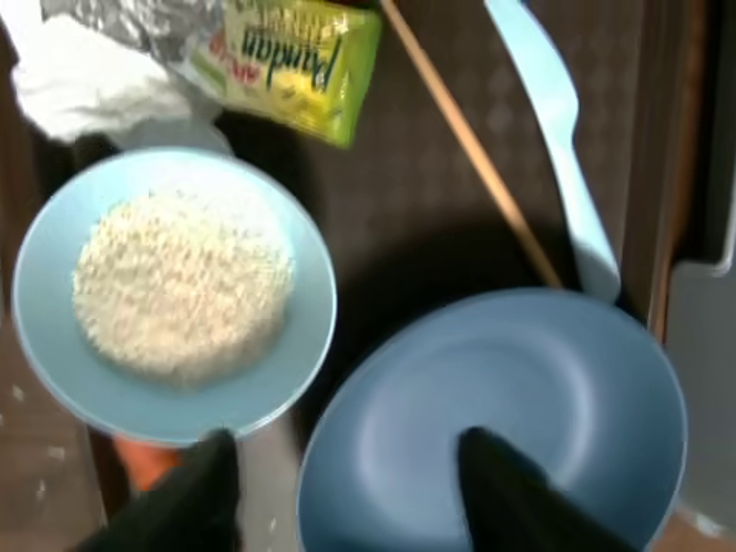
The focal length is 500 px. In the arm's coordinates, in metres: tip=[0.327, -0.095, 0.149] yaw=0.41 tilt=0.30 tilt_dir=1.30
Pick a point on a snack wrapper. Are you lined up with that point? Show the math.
Snack wrapper: pixel (292, 55)
Going straight down, the gripper lands at: (289, 286)
Error right in the picture ≈ 0.003 m
Error up in the picture ≈ 0.098 m
Picture right, in the arm's axes = (cos(yaw), sin(yaw)) = (cos(0.41), sin(0.41)) = (0.917, 0.399)
Picture up, in the arm's axes = (-sin(yaw), cos(yaw)) = (-0.399, 0.917)
Move = error right * picture right + error up * picture up = 0.003 * (0.917, 0.399) + 0.098 * (-0.399, 0.917) = (-0.036, 0.091) m
Goal = tip + move = (0.327, -0.095) + (-0.036, 0.091) = (0.291, -0.004) m
Distance to move = sqrt((-0.036)^2 + 0.091^2) = 0.098 m
Lined up (within 0.02 m)? 0.098 >= 0.02, so no
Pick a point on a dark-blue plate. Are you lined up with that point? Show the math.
Dark-blue plate: pixel (499, 414)
Going straight down, the gripper lands at: (289, 286)
Error right in the picture ≈ 0.115 m
Error up in the picture ≈ -0.081 m
Picture right, in the arm's axes = (cos(yaw), sin(yaw)) = (cos(0.41), sin(0.41)) = (0.917, 0.399)
Picture up, in the arm's axes = (-sin(yaw), cos(yaw)) = (-0.399, 0.917)
Move = error right * picture right + error up * picture up = 0.115 * (0.917, 0.399) + (-0.081) * (-0.399, 0.917) = (0.138, -0.028) m
Goal = tip + move = (0.327, -0.095) + (0.138, -0.028) = (0.465, -0.123) m
Distance to move = sqrt(0.138^2 + (-0.028)^2) = 0.141 m
Lined up (within 0.02 m)? 0.141 >= 0.02, so no
